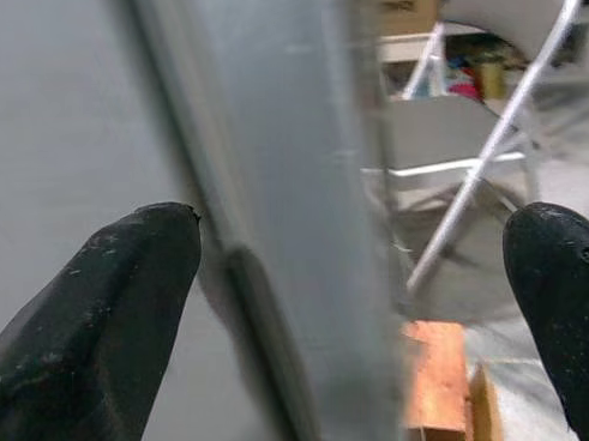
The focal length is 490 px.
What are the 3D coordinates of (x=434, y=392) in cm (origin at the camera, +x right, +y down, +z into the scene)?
(21.3, 26.0, 73.9)

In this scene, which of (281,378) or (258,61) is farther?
(281,378)

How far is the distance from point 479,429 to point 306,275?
0.850 metres

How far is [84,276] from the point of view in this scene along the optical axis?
0.234 feet

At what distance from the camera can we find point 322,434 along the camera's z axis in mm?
150

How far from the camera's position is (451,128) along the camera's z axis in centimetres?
92.9

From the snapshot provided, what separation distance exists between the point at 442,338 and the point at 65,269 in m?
0.818

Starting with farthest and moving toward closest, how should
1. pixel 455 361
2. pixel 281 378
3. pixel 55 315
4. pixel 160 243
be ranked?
pixel 455 361 → pixel 281 378 → pixel 160 243 → pixel 55 315

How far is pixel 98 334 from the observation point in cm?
6.5

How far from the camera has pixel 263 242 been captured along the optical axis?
12.1 cm

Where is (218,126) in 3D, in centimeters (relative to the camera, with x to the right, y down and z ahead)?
(-1.6, -2.1, 10.8)

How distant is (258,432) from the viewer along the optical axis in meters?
0.162

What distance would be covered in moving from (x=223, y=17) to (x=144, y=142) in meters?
0.035

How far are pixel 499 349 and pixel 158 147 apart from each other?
38.06 inches

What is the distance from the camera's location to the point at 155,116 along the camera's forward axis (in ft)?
0.370

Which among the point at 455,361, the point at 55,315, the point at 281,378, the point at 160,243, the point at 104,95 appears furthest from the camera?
the point at 455,361

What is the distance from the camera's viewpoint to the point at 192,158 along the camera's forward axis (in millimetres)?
115

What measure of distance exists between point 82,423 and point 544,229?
0.081 m

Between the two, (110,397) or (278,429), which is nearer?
(110,397)

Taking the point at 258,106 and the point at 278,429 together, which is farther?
the point at 278,429

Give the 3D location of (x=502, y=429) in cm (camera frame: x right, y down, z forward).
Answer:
(37.1, 37.4, 86.5)

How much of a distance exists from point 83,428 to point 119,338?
0.012 metres

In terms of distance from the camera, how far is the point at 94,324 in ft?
0.213
